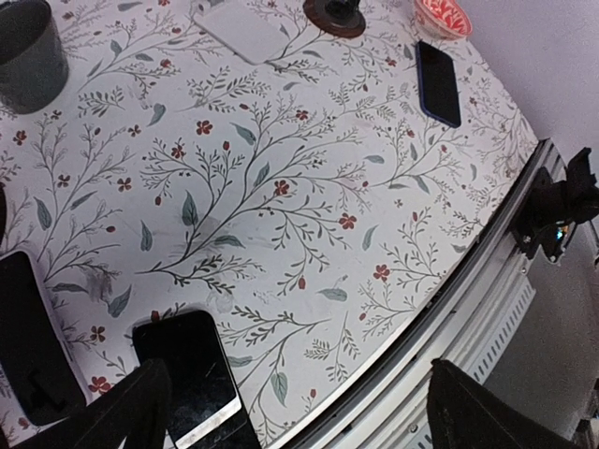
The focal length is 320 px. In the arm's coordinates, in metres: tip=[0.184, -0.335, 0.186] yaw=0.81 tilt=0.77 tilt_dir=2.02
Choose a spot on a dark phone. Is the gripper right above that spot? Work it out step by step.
Dark phone: pixel (36, 367)
Where the gripper would land: (230, 332)
Error right in the picture ≈ -0.172 m
Error up in the picture ≈ -0.045 m
Picture right, in the arm's axes = (cos(yaw), sin(yaw)) = (cos(0.81), sin(0.81)) = (0.689, 0.724)
Picture up, in the arm's axes = (-sin(yaw), cos(yaw)) = (-0.724, 0.689)
Move = error right × picture right + error up × picture up = -0.172 × (0.689, 0.724) + (-0.045) × (-0.724, 0.689) = (-0.086, -0.156) m
New position = tip + move = (0.184, -0.335) + (-0.086, -0.156) = (0.098, -0.491) m
Distance to move = √((-0.086)² + (-0.156)²) = 0.178 m
Lined up (within 0.02 m)? 0.178 ≥ 0.02, so no
